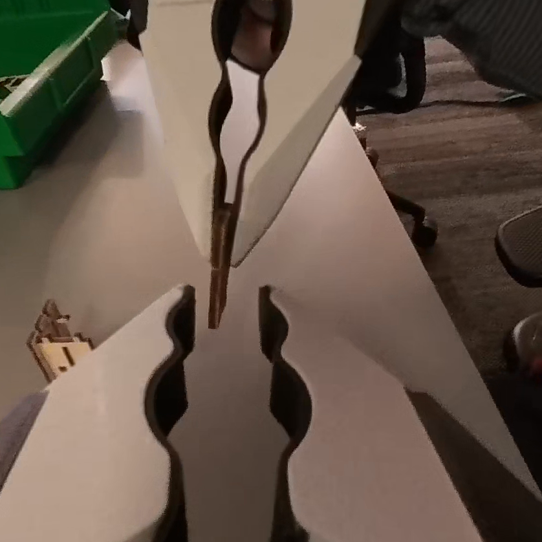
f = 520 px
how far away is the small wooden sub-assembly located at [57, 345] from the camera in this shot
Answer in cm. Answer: 18.9 centimetres
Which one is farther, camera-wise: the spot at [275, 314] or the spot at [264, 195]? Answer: The spot at [264, 195]
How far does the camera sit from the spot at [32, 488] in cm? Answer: 7.0 centimetres
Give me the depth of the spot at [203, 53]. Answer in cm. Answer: 15.1 centimetres
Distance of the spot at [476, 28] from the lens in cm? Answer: 25.7 centimetres
